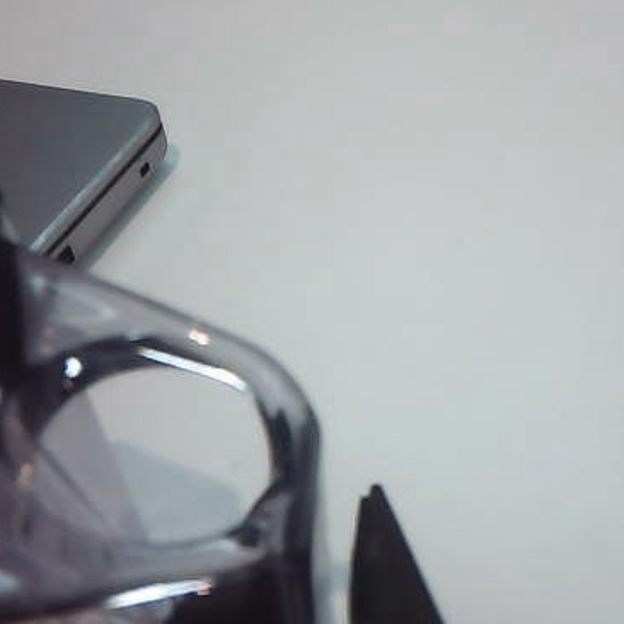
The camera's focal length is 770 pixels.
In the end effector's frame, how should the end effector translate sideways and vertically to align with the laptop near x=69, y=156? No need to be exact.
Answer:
left: 95 mm; down: 27 mm
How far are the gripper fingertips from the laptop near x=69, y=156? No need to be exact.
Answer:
177 mm
